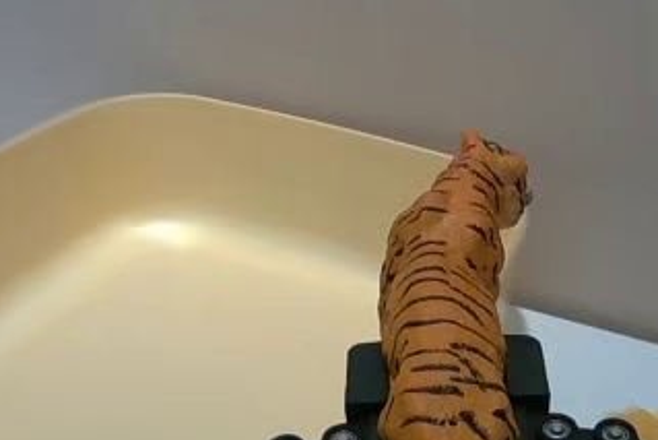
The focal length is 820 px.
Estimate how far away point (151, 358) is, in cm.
37.9
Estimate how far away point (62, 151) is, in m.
0.405
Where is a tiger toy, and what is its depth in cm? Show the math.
Position in the image: (452, 321)
Opposite edges: (381, 331), (504, 338)
Size in the image = √((504 - 381)² + (338 - 331)²) = 123 px
True size ≈ 2.4 cm
Distance from the camera = focal length · true size / size in the image = 820 · 2.4 / 123 = 16.0 cm
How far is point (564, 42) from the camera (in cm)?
34.1
